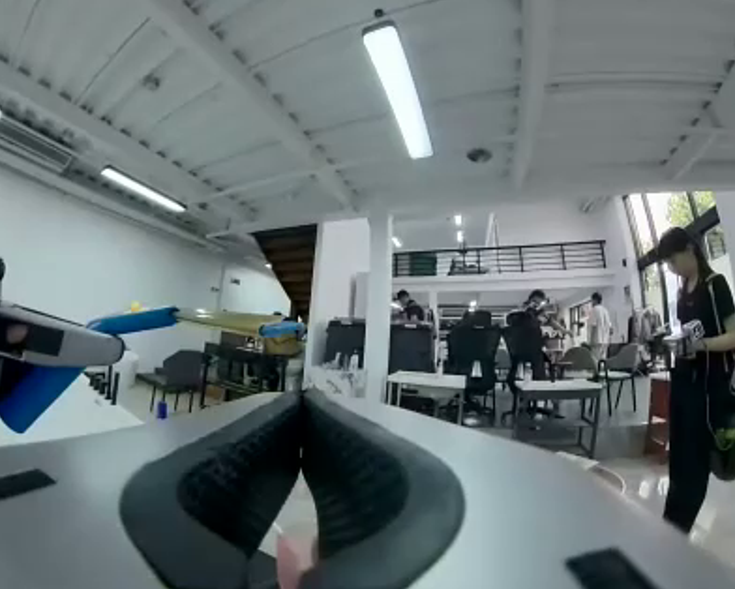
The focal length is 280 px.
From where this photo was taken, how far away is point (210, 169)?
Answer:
From the lens, point (210, 169) is about 3112 millimetres away.
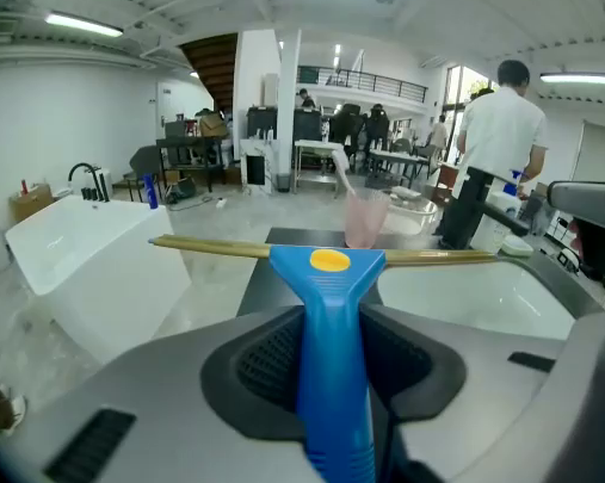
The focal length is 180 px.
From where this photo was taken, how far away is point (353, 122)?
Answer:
From the lens, point (353, 122) is about 2735 millimetres away.
